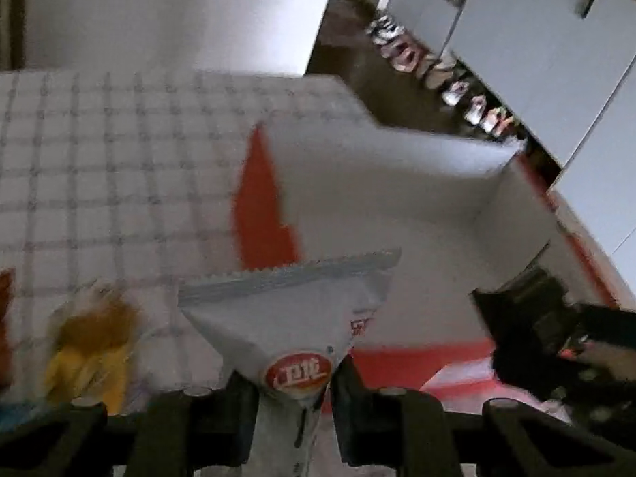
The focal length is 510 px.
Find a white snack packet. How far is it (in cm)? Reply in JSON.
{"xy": [282, 328], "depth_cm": 12.1}
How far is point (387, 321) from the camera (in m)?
0.436
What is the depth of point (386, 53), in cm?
263.4
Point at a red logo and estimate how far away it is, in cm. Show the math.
Pixel: (297, 374)
Edge pixels: (265, 373), (330, 373)
Size in pixels = 330 - 265 = 65 px
Actual size ≈ 1.6 cm
Distance = focal length * actual size / size in pixels = 510 * 1.6 / 65 = 12.6 cm
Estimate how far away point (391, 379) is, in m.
0.322
